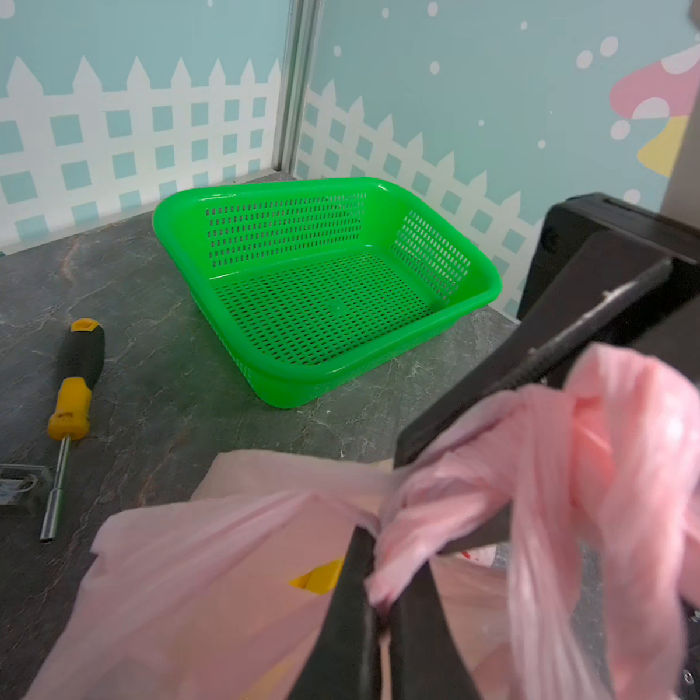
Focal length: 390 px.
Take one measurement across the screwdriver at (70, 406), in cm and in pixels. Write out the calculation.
Physical span ≈ 17.7 cm
Endpoints: (41, 540), (90, 318)
Span in the image = √((90 - 41)² + (540 - 318)²) = 227 px
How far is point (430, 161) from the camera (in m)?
0.653
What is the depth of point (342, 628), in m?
0.064
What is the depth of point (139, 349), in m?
0.392
